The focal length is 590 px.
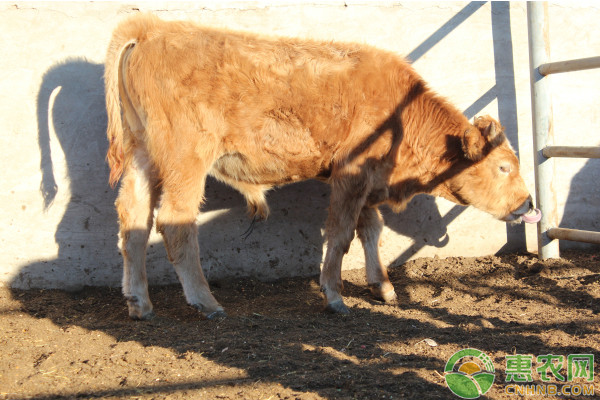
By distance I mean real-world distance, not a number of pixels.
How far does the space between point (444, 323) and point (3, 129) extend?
4068 millimetres

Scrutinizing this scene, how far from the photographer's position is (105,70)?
15.7 feet

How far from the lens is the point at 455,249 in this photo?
6324 mm

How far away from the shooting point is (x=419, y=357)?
11.5 feet

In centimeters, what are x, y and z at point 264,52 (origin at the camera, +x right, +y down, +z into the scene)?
(-29, -122, 486)

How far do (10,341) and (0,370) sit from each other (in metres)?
0.64

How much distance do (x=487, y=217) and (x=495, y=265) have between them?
59 centimetres

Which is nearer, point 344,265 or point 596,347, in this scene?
point 596,347

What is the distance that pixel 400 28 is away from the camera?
5.98 meters

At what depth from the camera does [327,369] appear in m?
3.35

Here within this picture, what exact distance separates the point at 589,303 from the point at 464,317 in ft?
3.66

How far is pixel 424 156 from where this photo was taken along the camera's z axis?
5254 millimetres

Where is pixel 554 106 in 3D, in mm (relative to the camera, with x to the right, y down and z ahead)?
(2781, -1022, 6406)

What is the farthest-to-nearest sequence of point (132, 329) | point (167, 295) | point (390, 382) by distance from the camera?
point (167, 295) > point (132, 329) > point (390, 382)

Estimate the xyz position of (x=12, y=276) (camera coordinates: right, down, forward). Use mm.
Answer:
(-2572, 684, 5246)

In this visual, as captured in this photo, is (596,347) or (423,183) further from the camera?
(423,183)

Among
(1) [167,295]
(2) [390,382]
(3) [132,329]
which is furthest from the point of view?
(1) [167,295]

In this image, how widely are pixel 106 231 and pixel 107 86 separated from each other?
138cm

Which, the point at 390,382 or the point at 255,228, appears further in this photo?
the point at 255,228

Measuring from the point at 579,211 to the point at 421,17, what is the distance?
2803mm

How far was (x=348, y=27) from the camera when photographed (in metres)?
5.86

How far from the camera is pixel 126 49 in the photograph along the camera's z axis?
15.7ft

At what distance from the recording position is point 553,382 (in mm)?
3145
